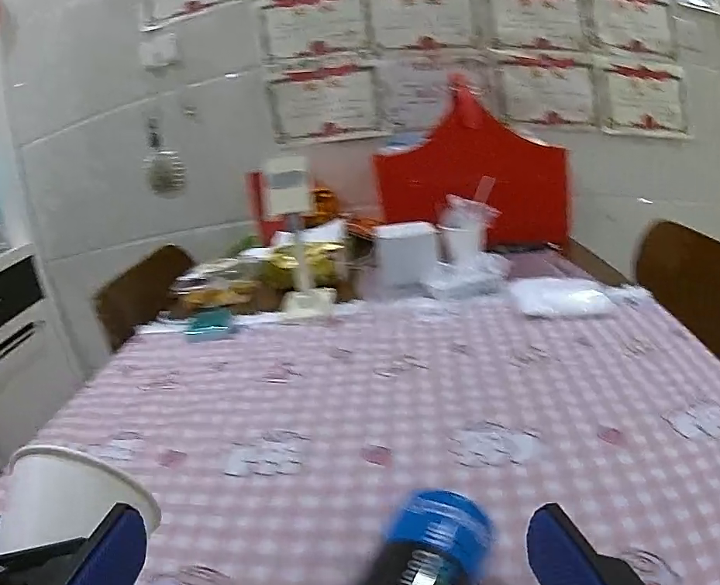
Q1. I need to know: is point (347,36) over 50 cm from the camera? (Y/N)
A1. Y.

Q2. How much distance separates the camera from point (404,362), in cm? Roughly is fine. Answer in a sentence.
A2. Looking through the camera, point (404,362) is about 55 cm away.

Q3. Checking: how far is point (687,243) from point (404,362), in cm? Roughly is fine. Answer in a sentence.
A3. The real-world distance between point (687,243) and point (404,362) is approximately 62 cm.

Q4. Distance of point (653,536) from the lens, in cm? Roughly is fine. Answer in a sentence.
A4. Looking through the camera, point (653,536) is about 26 cm away.

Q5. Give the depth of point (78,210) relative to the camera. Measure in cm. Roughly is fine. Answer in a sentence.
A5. Along the camera's viewing axis, point (78,210) is 124 cm out.

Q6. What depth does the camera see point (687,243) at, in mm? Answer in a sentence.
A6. Point (687,243) lies at roughly 736 mm from the camera.

